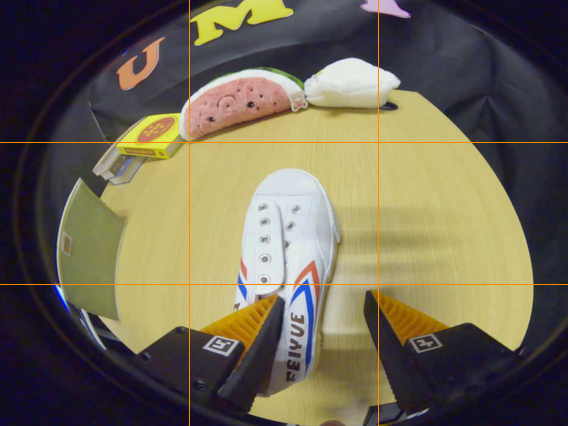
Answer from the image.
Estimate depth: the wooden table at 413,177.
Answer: 20.3cm
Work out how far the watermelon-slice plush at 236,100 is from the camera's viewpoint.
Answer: 31.6cm
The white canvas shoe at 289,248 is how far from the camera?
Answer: 14.5cm
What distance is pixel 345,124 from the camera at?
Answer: 31.2cm
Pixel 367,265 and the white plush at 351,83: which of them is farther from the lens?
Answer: the white plush at 351,83
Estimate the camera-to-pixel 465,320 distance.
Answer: 8.5cm
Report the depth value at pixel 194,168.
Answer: 35.0cm
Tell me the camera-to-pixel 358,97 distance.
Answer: 27.8cm
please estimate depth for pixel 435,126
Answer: 26.3cm
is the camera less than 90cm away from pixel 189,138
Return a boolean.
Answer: true
